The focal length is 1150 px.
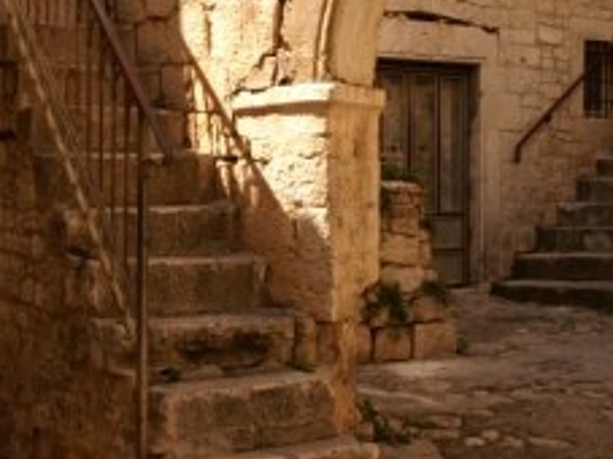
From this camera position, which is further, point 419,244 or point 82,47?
point 419,244

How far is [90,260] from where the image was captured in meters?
4.83

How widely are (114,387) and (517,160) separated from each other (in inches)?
305

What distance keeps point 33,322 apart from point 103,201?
2.43 ft

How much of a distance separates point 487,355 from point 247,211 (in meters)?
3.30

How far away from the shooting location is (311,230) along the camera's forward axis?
536 cm

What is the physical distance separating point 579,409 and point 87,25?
3472mm

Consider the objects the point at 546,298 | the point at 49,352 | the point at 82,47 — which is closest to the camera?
the point at 49,352

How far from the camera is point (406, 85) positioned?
36.2 feet

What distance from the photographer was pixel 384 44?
35.0 ft

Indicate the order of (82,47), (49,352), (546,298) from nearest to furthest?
(49,352) < (82,47) < (546,298)

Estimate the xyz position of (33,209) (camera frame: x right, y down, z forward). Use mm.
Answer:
(-1291, -95, 5370)

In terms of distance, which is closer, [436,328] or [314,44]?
[314,44]

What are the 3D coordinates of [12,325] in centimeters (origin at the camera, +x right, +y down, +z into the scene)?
(-150, 49, 580)

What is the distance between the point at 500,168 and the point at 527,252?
2.94 feet

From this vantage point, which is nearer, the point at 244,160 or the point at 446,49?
the point at 244,160

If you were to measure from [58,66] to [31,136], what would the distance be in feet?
2.91

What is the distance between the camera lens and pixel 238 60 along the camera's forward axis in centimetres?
572

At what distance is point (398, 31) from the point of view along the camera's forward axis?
10.8 m

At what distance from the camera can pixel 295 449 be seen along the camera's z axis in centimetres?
473

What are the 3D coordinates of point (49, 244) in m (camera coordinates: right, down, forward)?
(-1.17, 0.07, 5.17)

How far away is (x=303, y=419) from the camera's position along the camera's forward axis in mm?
4861

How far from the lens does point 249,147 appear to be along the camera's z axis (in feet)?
18.7
